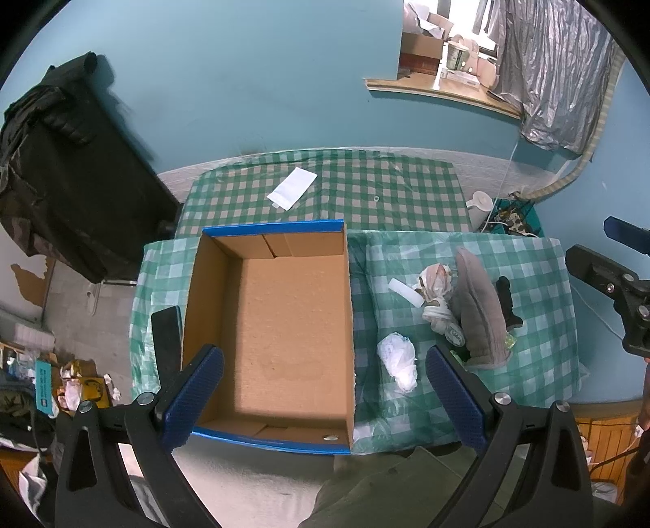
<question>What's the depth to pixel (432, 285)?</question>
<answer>approximately 37.8 cm</answer>
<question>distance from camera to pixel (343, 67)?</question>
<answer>approximately 57.9 cm</answer>
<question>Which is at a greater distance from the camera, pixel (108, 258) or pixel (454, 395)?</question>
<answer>pixel (108, 258)</answer>
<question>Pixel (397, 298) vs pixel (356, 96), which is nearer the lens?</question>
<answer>pixel (397, 298)</answer>
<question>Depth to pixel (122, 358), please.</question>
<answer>approximately 106.7 cm</answer>
